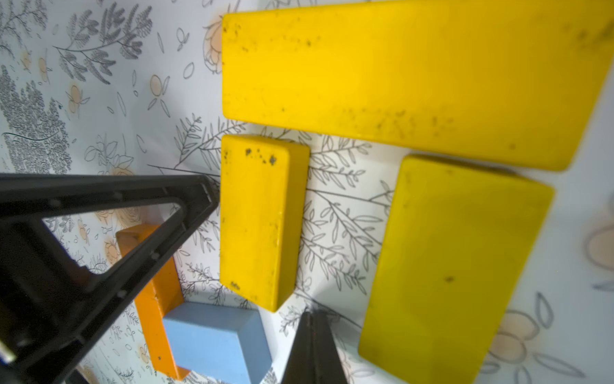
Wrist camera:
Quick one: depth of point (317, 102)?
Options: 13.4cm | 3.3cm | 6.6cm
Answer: 6.6cm
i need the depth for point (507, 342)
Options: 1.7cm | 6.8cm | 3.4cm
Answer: 6.8cm
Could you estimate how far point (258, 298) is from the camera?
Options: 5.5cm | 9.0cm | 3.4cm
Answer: 9.0cm
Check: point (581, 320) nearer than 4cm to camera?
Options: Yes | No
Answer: No
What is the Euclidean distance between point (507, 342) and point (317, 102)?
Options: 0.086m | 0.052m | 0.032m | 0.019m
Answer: 0.086m
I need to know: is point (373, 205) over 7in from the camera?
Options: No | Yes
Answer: No
